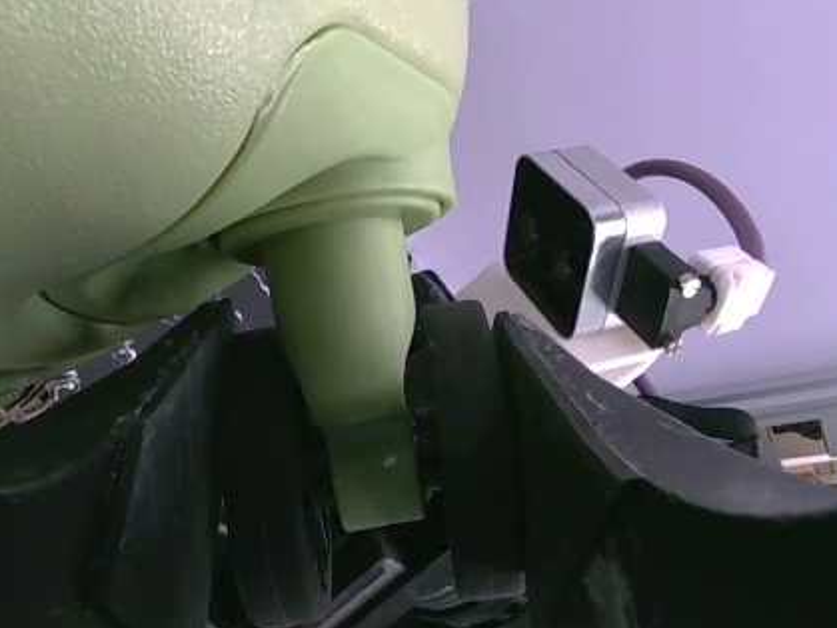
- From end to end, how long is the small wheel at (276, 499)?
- 4.7 centimetres
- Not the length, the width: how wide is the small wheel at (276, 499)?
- 1.6 centimetres
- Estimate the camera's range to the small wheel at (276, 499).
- 12.0 centimetres
